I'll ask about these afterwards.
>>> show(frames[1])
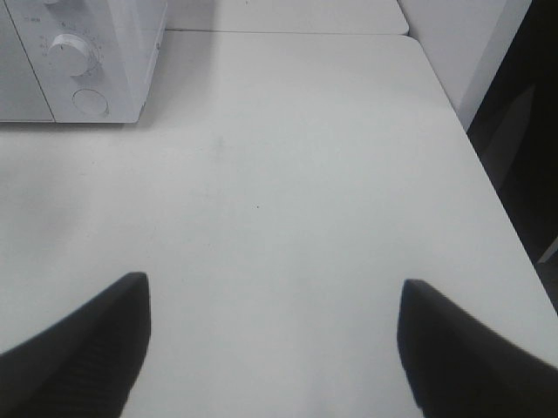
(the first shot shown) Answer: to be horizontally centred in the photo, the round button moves right.
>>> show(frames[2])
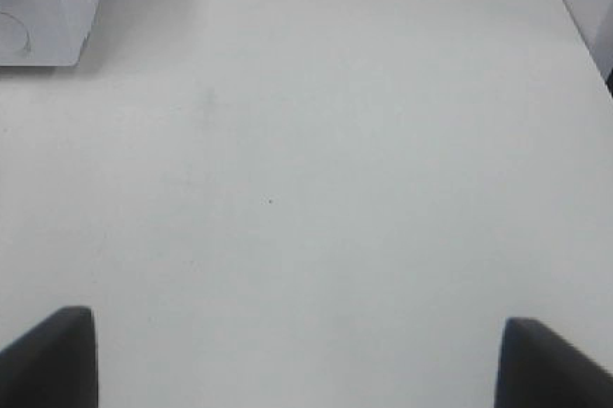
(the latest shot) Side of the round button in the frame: left.
